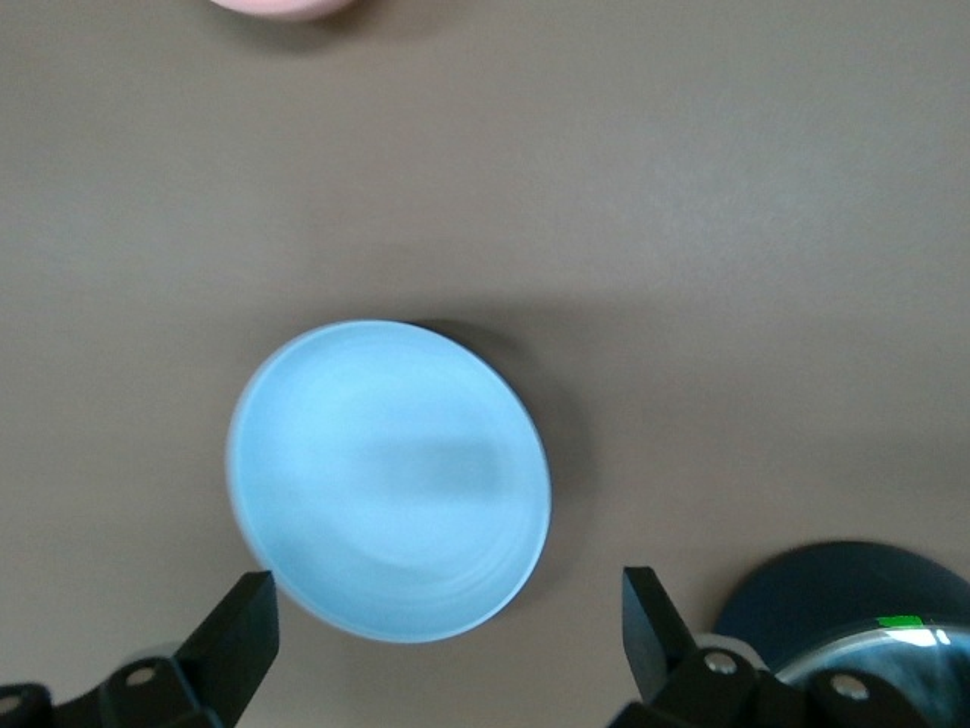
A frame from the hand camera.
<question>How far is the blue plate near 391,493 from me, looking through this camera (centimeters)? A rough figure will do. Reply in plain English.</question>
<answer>Looking through the camera, the blue plate near 391,493 is about 37 cm away.</answer>
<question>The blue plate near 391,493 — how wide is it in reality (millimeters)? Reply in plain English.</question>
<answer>The real-world width of the blue plate near 391,493 is close to 200 mm.</answer>
